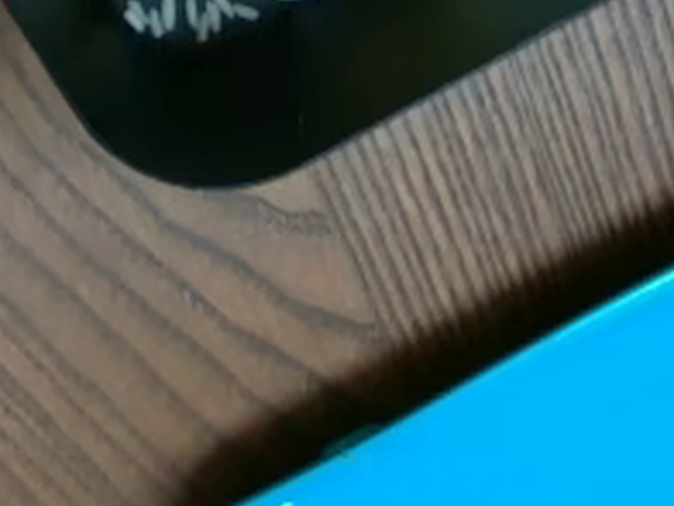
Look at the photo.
Q1. Depth to pixel 448,84, please. Answer in centimeters. Number only.
A1. 17.4

Q2. Depth to pixel 417,342, please. Answer in centimeters. Number only.
A2. 24.8

Q3. Depth to pixel 637,297, please. Answer in centimeters. Number only.
A3. 23.7

